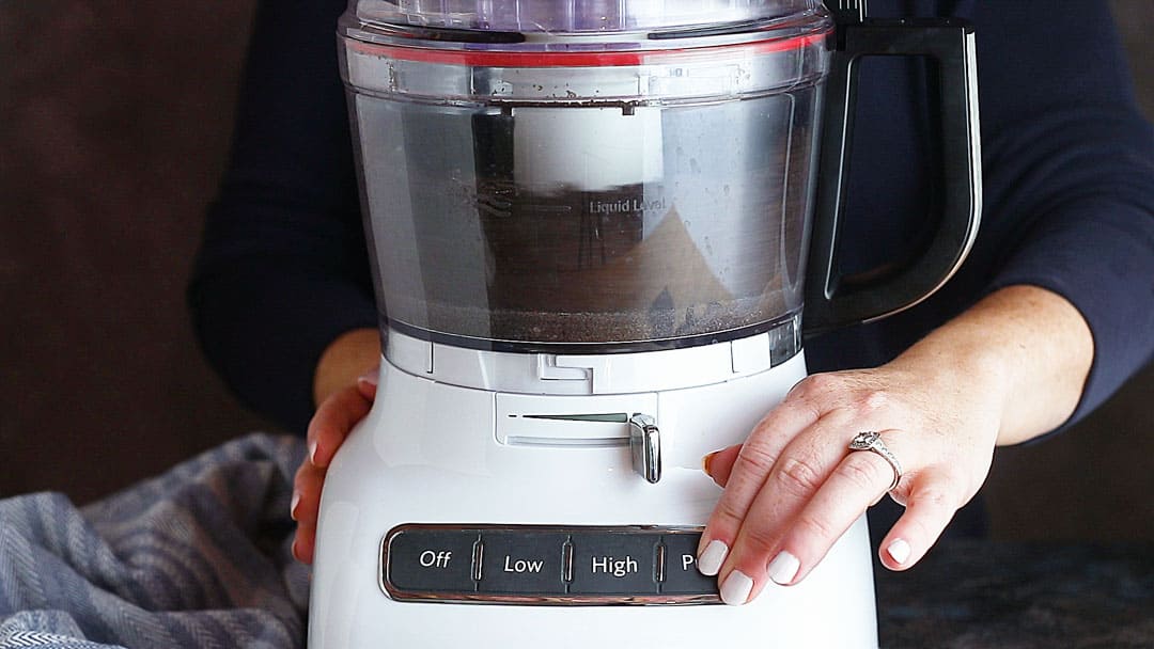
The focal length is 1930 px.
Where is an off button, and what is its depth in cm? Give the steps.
Pixel: (432, 560)
Opposite edges: (386, 563), (472, 559)
Size in pixels = sqrt((472 - 386)^2 + (563 - 559)^2) = 86 px
True size ≈ 3.5 cm
Depth = focal length * true size / size in pixels = 1930 * 3.5 / 86 = 78.5 cm
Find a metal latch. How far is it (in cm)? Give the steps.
Pixel: (645, 446)
Opposite edges: (639, 414), (652, 484)
Size in pixels = sqrt((652 - 639)^2 + (484 - 414)^2) = 71 px
True size ≈ 2.8 cm
Depth = focal length * true size / size in pixels = 1930 * 2.8 / 71 = 76.1 cm
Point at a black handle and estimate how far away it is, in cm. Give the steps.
Pixel: (955, 171)
Opposite edges: (866, 320), (925, 18)
Size in pixels = sqrt((925 - 866)^2 + (320 - 18)^2) = 308 px
True size ≈ 13.4 cm
Depth = focal length * true size / size in pixels = 1930 * 13.4 / 308 = 84.0 cm
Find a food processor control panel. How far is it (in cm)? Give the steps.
Pixel: (544, 565)
Opposite edges: (383, 560), (715, 579)
Size in pixels = sqrt((715 - 383)^2 + (579 - 560)^2) = 333 px
True size ≈ 13.5 cm
Depth = focal length * true size / size in pixels = 1930 * 13.5 / 333 = 78.2 cm
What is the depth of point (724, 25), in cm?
78.5
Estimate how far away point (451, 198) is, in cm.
80.0
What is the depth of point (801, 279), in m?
0.860
